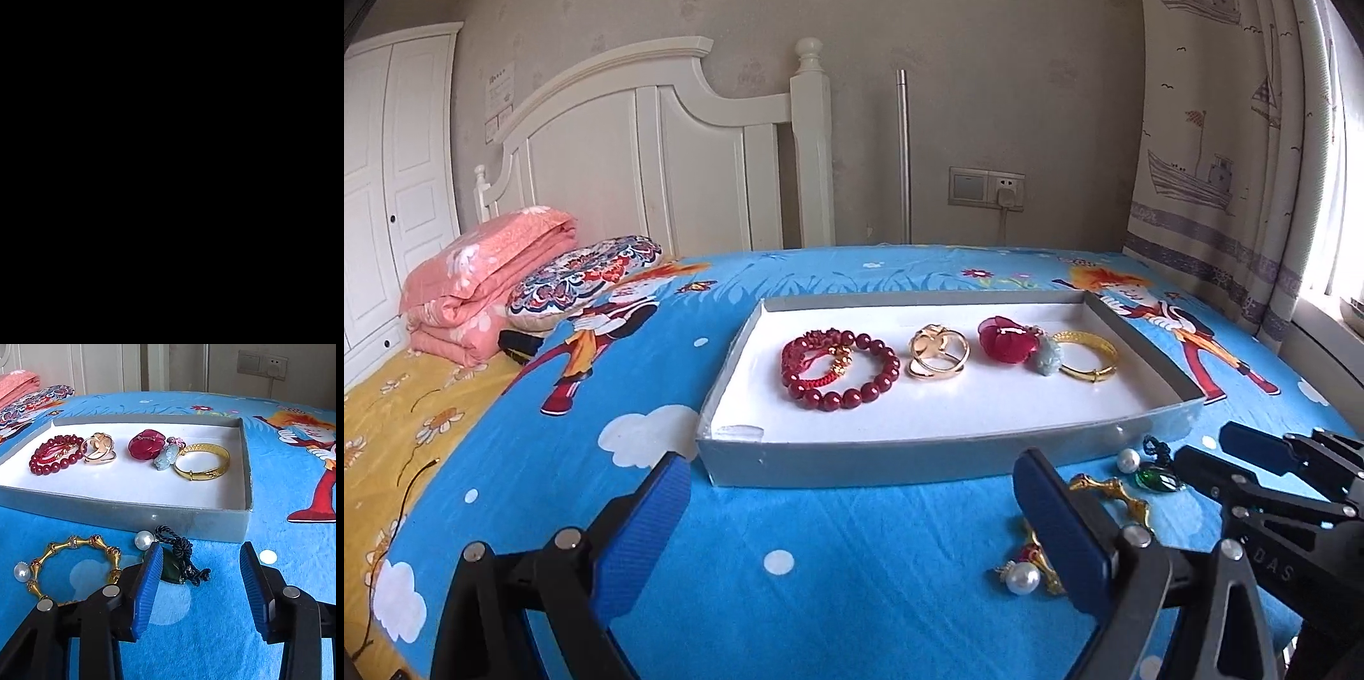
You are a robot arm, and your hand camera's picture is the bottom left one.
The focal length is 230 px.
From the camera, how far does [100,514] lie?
0.164m

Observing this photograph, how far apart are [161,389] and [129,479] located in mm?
699

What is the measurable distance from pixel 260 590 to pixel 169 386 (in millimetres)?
881

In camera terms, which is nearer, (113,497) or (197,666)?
(197,666)

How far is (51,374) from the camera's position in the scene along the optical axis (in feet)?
3.108

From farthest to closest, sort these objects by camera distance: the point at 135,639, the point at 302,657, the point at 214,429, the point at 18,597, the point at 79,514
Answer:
1. the point at 214,429
2. the point at 79,514
3. the point at 18,597
4. the point at 135,639
5. the point at 302,657

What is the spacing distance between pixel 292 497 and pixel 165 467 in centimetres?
12.7

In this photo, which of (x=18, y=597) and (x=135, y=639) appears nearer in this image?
(x=135, y=639)

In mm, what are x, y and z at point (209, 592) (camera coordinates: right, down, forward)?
(24, 49, 131)

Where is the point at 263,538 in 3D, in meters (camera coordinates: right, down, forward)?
(0.070, 0.021, 0.157)

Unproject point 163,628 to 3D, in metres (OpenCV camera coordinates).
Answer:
(-0.005, 0.066, 0.117)

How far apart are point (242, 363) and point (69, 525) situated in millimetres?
771

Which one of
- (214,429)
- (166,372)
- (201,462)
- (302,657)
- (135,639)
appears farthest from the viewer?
(166,372)

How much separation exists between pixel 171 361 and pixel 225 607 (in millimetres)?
881

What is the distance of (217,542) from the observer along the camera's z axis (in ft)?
0.520

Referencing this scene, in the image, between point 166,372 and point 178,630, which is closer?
point 178,630

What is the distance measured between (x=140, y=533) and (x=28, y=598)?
0.319ft

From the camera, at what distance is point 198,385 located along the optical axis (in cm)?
75.9

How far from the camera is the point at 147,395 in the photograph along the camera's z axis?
0.464m

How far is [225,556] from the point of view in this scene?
0.149 metres

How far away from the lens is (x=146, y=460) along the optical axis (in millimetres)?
242

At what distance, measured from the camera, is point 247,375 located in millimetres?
656

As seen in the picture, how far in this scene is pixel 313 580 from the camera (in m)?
0.124
